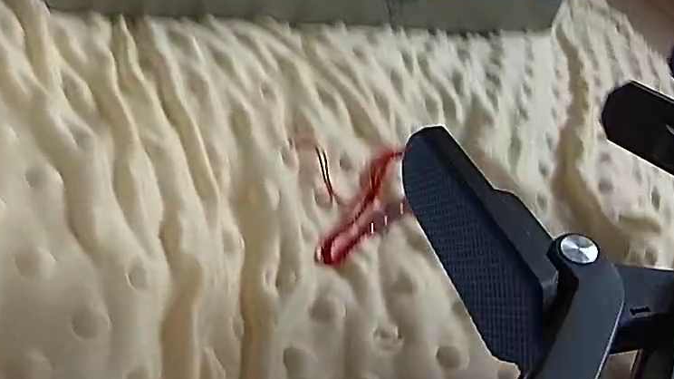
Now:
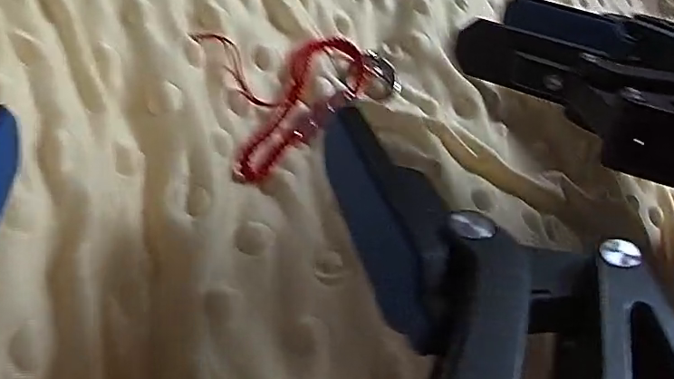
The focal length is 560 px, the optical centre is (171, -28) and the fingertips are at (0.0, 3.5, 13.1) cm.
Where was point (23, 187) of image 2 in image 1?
[146, 256]
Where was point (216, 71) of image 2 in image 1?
[307, 173]
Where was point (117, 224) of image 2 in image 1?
[220, 292]
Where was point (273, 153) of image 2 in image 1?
[350, 243]
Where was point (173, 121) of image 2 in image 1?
[270, 213]
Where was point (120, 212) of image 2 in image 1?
[224, 283]
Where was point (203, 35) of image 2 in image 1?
[298, 142]
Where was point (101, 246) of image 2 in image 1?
[207, 307]
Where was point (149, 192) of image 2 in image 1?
[246, 269]
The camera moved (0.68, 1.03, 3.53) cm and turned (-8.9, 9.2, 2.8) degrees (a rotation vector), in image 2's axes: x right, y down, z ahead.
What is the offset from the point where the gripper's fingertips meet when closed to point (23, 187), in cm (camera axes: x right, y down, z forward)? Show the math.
In image 1: (146, 256)
Lens distortion: too large to triangulate
Depth by eye ≈ 11.8 cm
Right of the camera ≈ -3.4 cm
Down from the camera ≈ 4.9 cm
Offset = (right, down, depth) − fingertips = (-3.4, 4.9, 11.8) − (0.0, 3.5, 13.1) = (-3.4, 1.4, -1.3) cm
If I closed now, would that point be between the fingertips? maybe
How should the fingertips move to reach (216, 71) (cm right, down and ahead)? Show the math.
In image 1: (307, 173)
Lens distortion: too large to triangulate
Depth by eye ≈ 16.9 cm
Right of the camera = (x − centre x) × depth ÷ focal length = (216 − 171) × 16.9 ÷ 560 = 1.4 cm
Down from the camera = (y − centre y) × depth ÷ focal length = (71 − (-28)) × 16.9 ÷ 560 = 3.0 cm
Offset = (right, down, depth) − fingertips = (1.4, 3.0, 16.9) − (0.0, 3.5, 13.1) = (1.4, -0.5, 3.8) cm
If I closed now, would that point be between the fingertips? no
